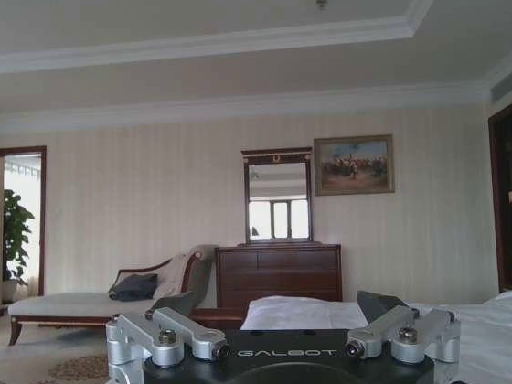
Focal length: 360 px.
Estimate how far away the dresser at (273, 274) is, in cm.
332.8
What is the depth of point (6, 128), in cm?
428.3
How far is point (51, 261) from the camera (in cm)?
409.6
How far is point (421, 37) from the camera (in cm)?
283.9
